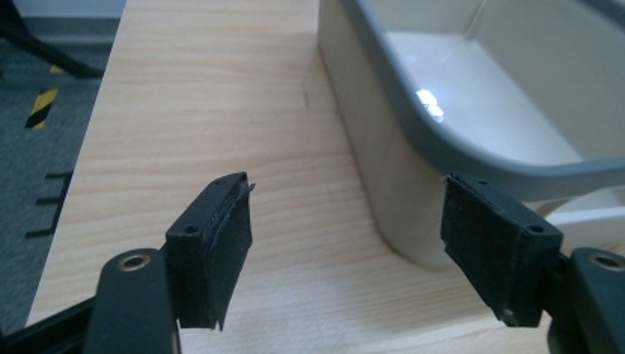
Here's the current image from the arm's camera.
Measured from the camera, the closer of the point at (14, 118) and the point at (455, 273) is the point at (455, 273).
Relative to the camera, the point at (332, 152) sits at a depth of twenty-two centimetres.
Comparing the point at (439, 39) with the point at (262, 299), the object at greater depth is the point at (439, 39).
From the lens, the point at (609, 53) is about twenty-two centimetres away.
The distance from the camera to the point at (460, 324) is sixteen centimetres.
